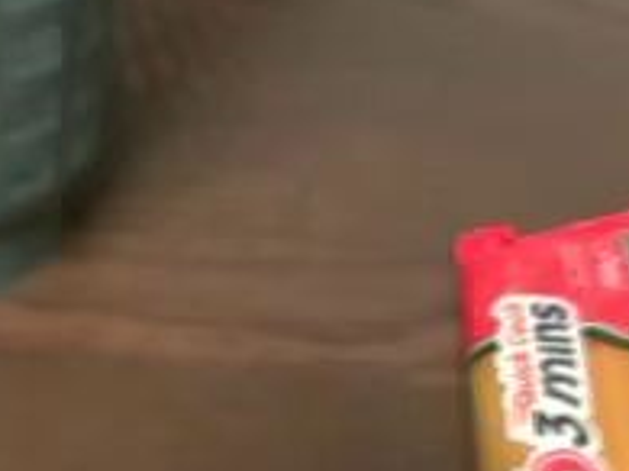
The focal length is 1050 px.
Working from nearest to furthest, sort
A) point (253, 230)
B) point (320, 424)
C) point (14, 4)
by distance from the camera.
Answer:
point (14, 4) < point (320, 424) < point (253, 230)

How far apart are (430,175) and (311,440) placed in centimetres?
14.6

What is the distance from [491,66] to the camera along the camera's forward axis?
500mm

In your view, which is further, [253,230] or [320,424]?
[253,230]

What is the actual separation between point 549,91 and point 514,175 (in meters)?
0.07

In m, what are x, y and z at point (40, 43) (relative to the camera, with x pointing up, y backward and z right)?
(0.053, -0.284, -0.076)

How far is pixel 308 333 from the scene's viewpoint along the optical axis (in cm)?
35.3

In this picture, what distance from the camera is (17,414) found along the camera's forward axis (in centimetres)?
31.4

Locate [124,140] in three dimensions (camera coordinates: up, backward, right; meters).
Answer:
(0.039, -0.424, -0.078)

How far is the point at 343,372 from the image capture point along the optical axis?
0.34m

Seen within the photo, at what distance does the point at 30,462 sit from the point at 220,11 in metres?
0.28

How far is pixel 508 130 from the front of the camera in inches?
18.06

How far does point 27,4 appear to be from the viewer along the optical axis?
272mm

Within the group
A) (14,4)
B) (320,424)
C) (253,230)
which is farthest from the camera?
(253,230)

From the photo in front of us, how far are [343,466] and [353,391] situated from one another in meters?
0.03

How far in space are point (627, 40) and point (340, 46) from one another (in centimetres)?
15.1

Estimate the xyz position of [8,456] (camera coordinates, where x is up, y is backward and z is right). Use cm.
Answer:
(-6.2, -30.3, -8.8)

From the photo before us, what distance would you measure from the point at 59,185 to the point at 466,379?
5.66 inches

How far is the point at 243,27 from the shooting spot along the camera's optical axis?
1.658ft

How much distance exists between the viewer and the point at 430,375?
1.127 ft

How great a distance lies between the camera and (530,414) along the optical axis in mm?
290

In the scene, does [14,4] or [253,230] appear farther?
[253,230]
